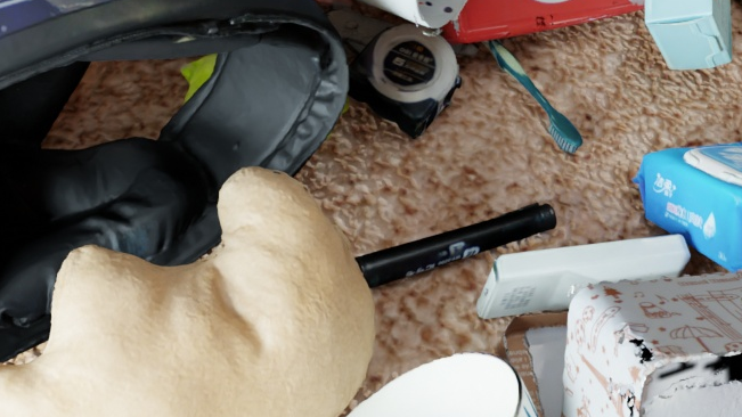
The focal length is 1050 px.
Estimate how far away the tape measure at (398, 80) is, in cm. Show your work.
Edge pixels: (366, 45), (448, 103)
True span ≈ 6.8 cm
Span in the image = √((448 − 366)² + (103 − 45)²) = 100 px
Depth = focal length × true span ÷ span in the image = 1050 × 6.8 ÷ 100 = 71.4 cm
